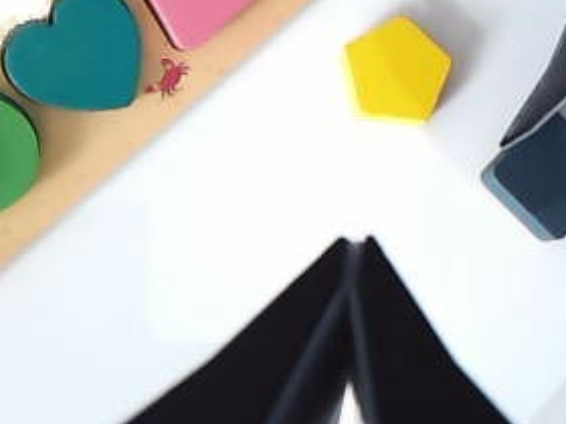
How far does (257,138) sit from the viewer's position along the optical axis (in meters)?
0.286

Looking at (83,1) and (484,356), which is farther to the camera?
(484,356)

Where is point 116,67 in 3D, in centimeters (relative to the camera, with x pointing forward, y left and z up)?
(26.7, 4.7, 4.1)

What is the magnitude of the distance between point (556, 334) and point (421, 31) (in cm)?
11.5

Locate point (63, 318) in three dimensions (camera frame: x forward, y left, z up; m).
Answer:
(0.275, 0.061, -0.029)

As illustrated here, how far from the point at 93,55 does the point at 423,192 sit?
11.0 centimetres

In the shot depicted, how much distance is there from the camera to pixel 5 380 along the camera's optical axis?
272 millimetres

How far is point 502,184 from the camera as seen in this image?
0.281 meters

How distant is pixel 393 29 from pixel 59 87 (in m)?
0.101

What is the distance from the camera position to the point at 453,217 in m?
0.299

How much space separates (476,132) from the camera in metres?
0.301

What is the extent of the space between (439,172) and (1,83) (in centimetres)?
13.5

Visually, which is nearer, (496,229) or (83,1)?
(83,1)

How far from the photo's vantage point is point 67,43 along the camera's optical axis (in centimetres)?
26.2

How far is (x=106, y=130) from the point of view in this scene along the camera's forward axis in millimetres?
273

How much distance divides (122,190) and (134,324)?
0.127 ft

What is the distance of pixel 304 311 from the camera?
97mm

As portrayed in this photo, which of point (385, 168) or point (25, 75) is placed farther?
point (385, 168)

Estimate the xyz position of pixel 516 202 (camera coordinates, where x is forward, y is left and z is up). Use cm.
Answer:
(28.2, -7.3, 0.2)

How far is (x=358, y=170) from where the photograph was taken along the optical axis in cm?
29.2

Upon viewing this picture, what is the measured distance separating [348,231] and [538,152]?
0.065 metres
